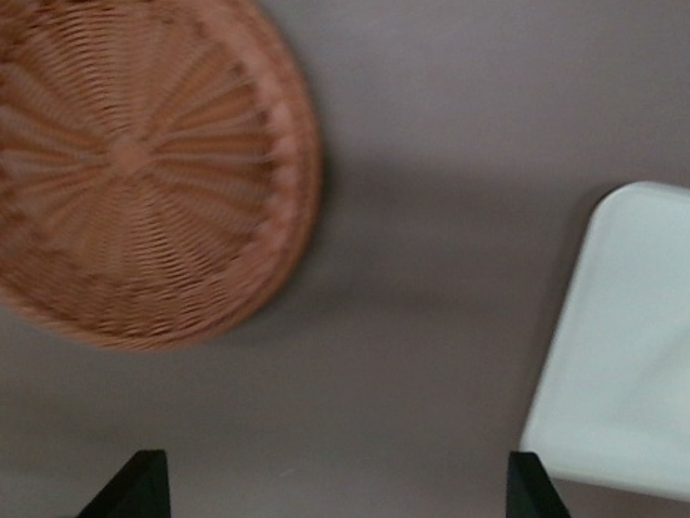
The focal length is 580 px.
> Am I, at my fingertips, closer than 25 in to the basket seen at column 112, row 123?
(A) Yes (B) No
A
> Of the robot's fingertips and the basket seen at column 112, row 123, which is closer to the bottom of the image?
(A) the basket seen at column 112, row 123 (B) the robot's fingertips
B
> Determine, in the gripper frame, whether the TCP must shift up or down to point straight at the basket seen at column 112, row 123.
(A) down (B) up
B
